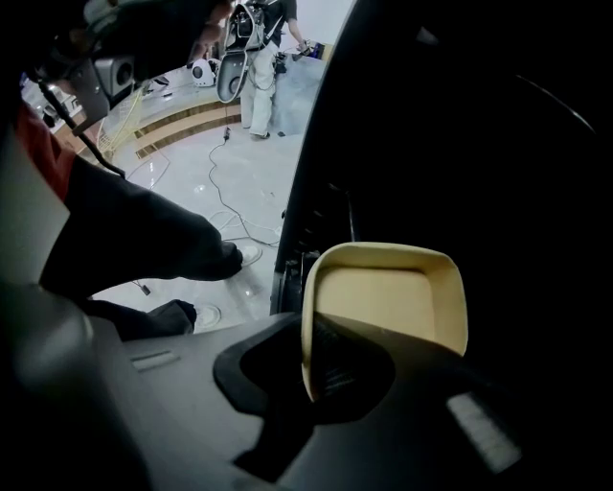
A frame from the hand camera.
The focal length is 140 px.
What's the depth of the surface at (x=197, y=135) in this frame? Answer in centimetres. It's 103.4 centimetres away.
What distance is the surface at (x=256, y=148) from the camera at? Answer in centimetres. Looks like 112.4 centimetres.
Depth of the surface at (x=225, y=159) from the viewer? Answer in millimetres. Around 992 millimetres.
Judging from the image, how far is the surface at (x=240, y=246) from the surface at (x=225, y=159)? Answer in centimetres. Close to 79.4 centimetres.
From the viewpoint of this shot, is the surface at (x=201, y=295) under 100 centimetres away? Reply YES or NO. YES
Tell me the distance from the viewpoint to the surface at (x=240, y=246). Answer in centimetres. Its depth is about 76.5 centimetres.
